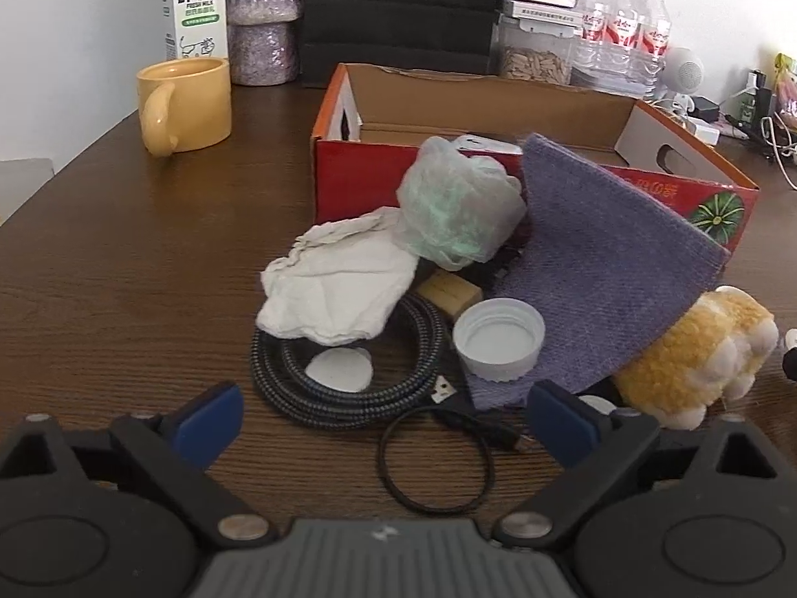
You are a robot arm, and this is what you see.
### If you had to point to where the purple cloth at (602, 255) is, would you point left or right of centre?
Right.

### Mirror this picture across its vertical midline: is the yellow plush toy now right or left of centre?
Left.

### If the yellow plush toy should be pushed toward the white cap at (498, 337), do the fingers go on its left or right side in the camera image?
Right.

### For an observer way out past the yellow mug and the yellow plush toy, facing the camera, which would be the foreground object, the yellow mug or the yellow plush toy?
The yellow mug.

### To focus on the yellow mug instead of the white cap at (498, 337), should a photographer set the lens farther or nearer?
Farther.

